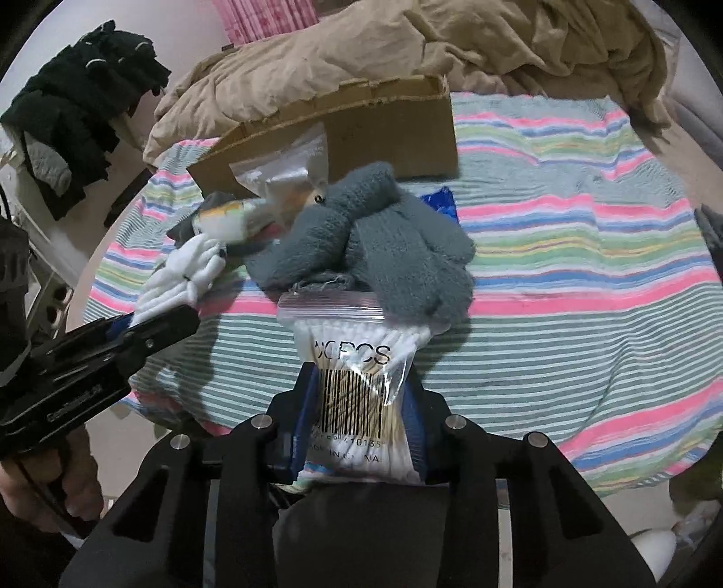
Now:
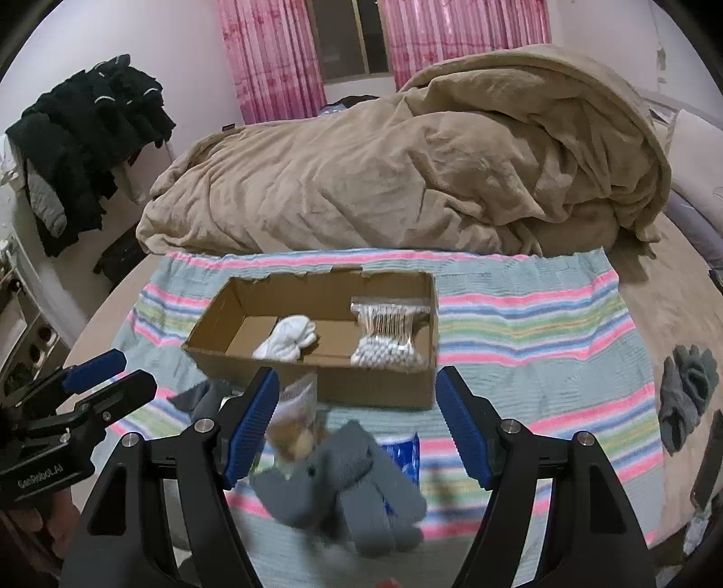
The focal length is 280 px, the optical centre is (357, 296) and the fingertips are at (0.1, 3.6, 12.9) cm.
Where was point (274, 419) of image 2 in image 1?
[278, 175]
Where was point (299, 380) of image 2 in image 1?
[305, 133]
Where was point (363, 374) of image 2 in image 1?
[375, 114]
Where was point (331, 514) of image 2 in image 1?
[342, 259]
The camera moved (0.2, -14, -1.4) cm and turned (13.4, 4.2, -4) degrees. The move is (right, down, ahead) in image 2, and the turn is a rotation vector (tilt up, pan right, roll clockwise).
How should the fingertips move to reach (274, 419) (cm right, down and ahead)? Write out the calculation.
Same point in image 1: (278, 175)
Lens distortion: too large to triangulate
Depth: about 20.0 cm
Right of the camera: about -6.6 cm
Down from the camera: about 9.8 cm
Offset = (right, down, depth) - fingertips = (-6.6, 9.8, 20.0) - (0.1, 3.6, 12.9) = (-6.7, 6.2, 7.1) cm
Between the fingers? no
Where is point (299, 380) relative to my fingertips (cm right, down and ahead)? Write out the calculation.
Same point in image 1: (305, 133)
Lens distortion: too large to triangulate
Depth: about 20.9 cm
Right of the camera: about -4.5 cm
Down from the camera: about 6.5 cm
Offset = (right, down, depth) - fingertips = (-4.5, 6.5, 20.9) - (0.1, 3.6, 12.9) = (-4.6, 2.9, 8.0) cm
Between the fingers? no
